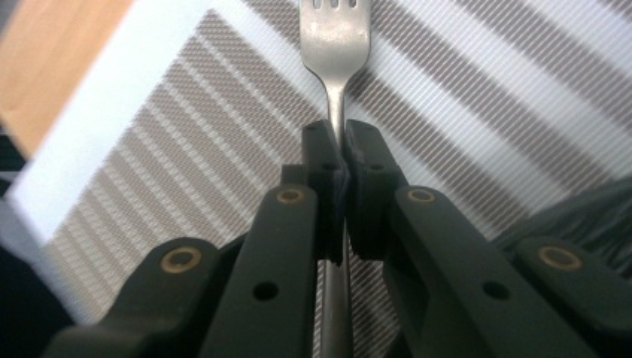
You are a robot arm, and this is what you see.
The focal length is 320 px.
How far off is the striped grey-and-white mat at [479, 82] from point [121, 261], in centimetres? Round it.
17 centimetres
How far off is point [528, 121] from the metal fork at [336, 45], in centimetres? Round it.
7 centimetres
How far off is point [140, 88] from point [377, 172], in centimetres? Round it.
12 centimetres
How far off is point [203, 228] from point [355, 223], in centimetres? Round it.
8 centimetres
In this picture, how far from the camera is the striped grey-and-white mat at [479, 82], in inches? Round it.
4 inches
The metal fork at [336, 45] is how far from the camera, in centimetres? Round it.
11 centimetres
